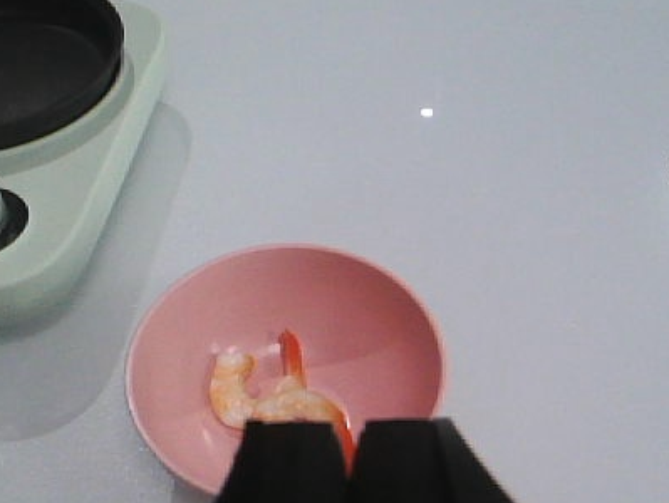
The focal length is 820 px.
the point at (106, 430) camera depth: 15.5 inches
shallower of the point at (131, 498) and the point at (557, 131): the point at (131, 498)
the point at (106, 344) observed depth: 16.9 inches
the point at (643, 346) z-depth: 17.3 inches
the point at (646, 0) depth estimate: 27.3 inches
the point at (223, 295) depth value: 15.4 inches
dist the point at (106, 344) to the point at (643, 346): 11.1 inches
